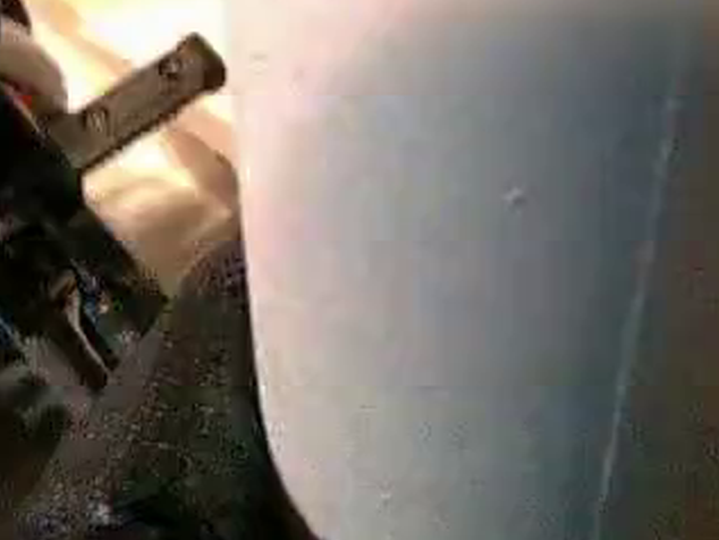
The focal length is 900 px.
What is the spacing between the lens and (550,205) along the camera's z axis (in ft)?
0.162

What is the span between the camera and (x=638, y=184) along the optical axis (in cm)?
4.8

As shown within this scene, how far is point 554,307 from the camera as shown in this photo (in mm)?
53

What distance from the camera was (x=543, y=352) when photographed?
5.4 cm

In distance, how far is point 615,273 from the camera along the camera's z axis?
0.051 metres

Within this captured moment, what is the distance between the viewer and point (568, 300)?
52 mm
